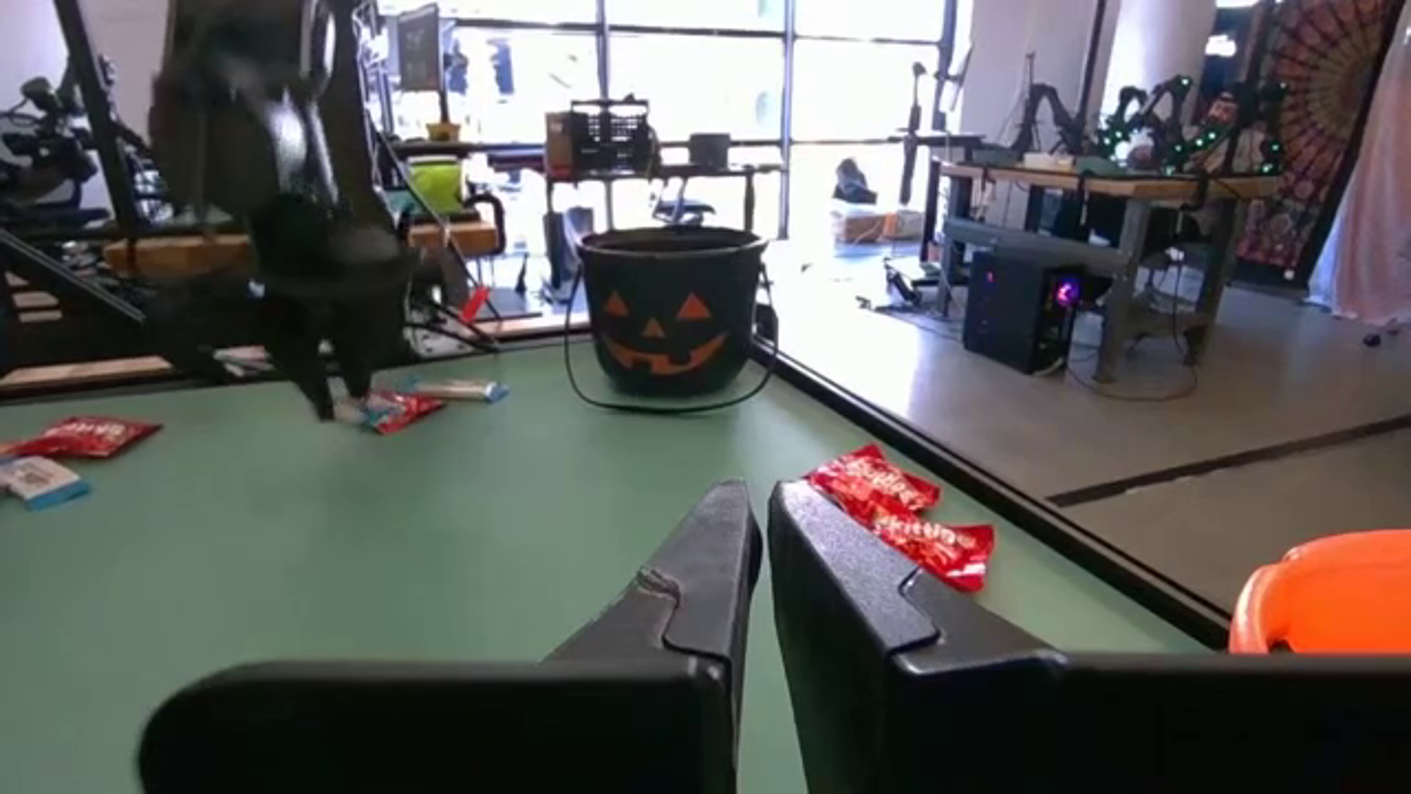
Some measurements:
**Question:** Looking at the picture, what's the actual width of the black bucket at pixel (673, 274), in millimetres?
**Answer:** Something like 136 millimetres.

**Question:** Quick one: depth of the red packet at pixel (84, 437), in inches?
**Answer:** 20.1 inches from the camera.

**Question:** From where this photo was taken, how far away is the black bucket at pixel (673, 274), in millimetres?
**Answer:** Depth: 558 millimetres.

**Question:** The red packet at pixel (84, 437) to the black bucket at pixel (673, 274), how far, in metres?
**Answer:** That's roughly 0.440 metres.

